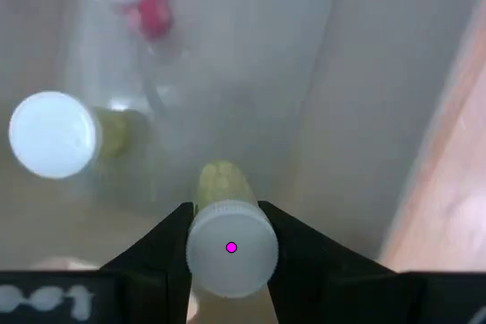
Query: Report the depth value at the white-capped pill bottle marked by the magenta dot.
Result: about 3.2 inches
